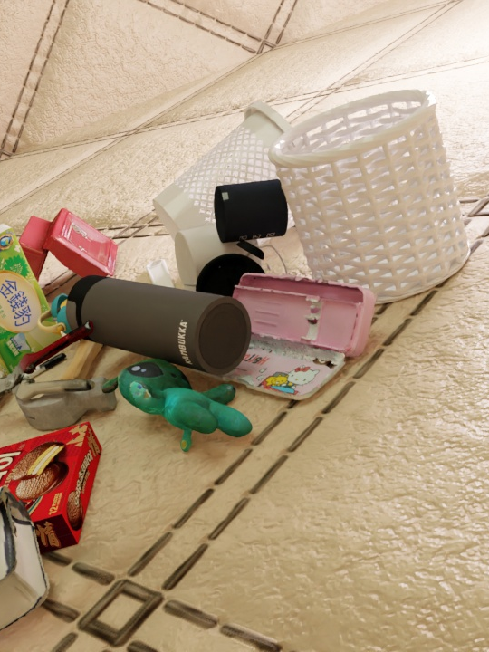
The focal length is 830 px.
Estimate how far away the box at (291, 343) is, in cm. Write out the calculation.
Endpoints: (232, 296), (374, 296)
Physical size ≈ 15.5 cm
Size in the image = 374 - 232 = 142 px
Depth = focal length · physical size / size in the image = 830 · 15.5 / 142 = 90.6 cm
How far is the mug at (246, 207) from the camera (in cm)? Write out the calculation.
Endpoints: (214, 215), (287, 205)
Physical size ≈ 9.3 cm
Size in the image = √((287 - 214)² + (215 - 205)²) = 74 px
Depth = focal length · physical size / size in the image = 830 · 9.3 / 74 = 104.3 cm
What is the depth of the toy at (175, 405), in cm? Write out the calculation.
Endpoints: (149, 358), (238, 437)
Physical size ≈ 12.1 cm
Size in the image = √((238 - 149)² + (437 - 358)²) = 119 px
Depth = focal length · physical size / size in the image = 830 · 12.1 / 119 = 84.4 cm
